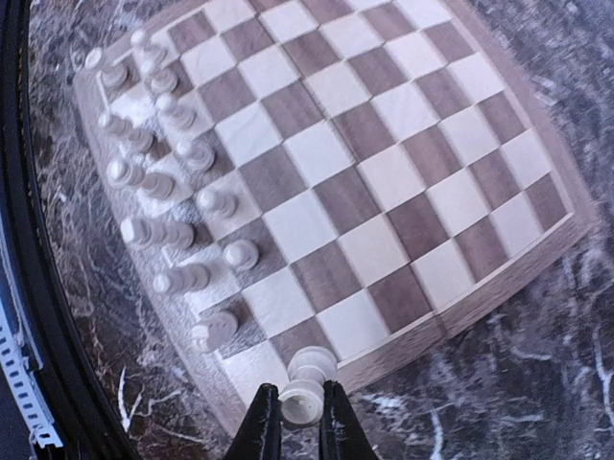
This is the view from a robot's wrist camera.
What's the camera's distance to the spot at 112,397 (centimeters)?
20.3 cm

So how far is the spot at 482,346 from the spot at 543,445 (centimeters)?
12.8 cm

The spot at 482,346 is how far from the camera (centimeters)?
19.0 cm

Depth of the spot at 493,230 from the viewer (centimeters)?
16.9 cm

Depth estimate for the spot at 448,368, please. Report lengths in centimeters.
19.1 cm

